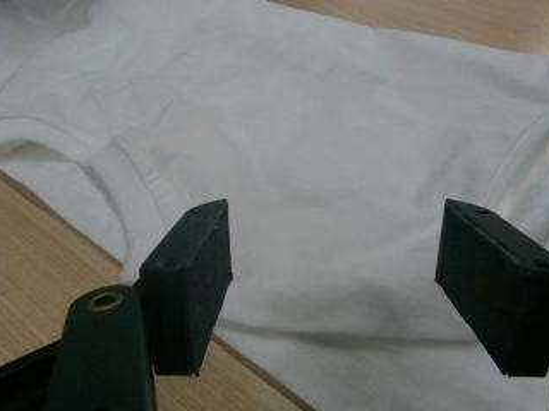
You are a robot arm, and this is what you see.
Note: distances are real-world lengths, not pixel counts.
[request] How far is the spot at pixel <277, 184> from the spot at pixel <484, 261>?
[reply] 4.2 in or so.
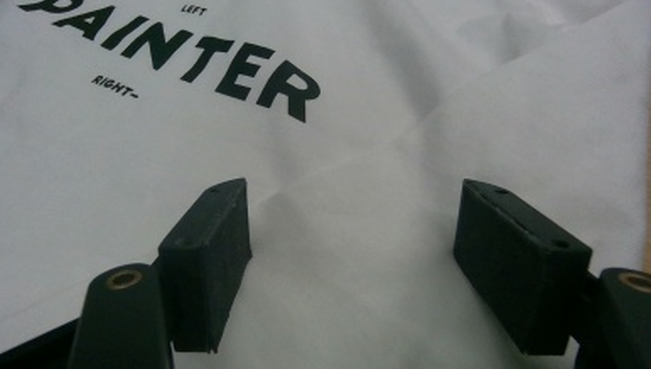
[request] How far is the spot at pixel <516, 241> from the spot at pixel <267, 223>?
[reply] 2.5 in or so.
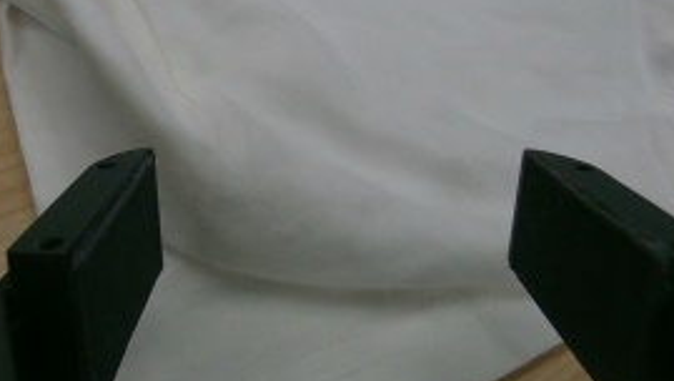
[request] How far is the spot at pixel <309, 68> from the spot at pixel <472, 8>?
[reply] 2.5 in or so.
